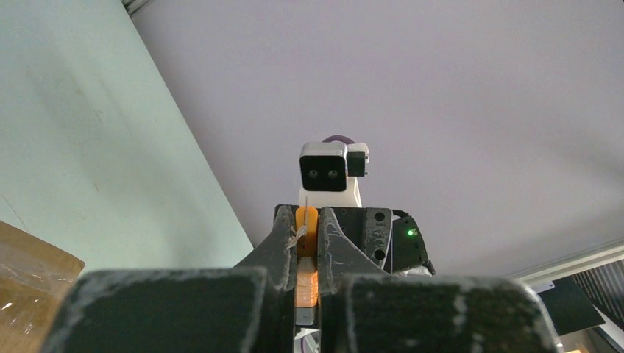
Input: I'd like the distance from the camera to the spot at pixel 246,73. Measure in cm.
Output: About 78.4 centimeters.
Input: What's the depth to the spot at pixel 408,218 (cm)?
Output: About 34.9 centimeters.
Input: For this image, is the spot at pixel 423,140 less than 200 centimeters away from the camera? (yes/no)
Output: Yes.
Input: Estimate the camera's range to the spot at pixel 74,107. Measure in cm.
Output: About 50.8 centimeters.
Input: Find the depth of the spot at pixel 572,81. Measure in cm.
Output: About 65.2 centimeters.
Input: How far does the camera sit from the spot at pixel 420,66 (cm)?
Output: About 70.4 centimeters.
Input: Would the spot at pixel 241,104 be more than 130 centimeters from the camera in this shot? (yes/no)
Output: No.
